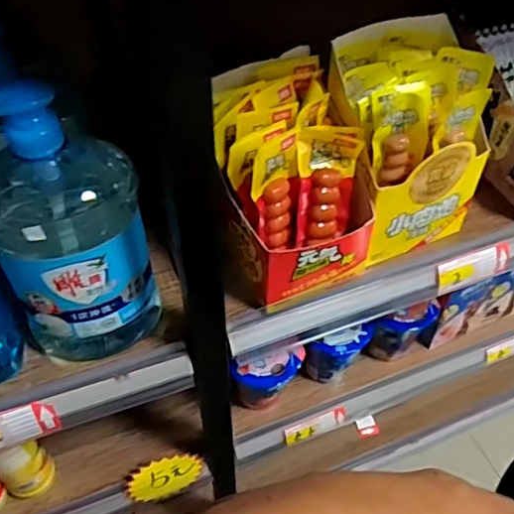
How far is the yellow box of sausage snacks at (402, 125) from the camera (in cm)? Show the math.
Endpoints: (405, 17), (403, 254)
Actual span: about 24.0 cm
Span in pixels = sqrt((405 - 403)^2 + (254 - 17)^2) = 237 px
Focal length: about 560 px
Distance from the camera = focal length * actual span / span in pixels = 560 * 24.0 / 237 = 56.7 cm
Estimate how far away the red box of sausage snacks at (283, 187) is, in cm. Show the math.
Endpoints: (268, 59), (311, 290)
Actual span: about 22.2 cm
Span in pixels = sqrt((311 - 268)^2 + (290 - 59)^2) = 235 px
Distance from the camera = focal length * actual span / span in pixels = 560 * 22.2 / 235 = 52.9 cm
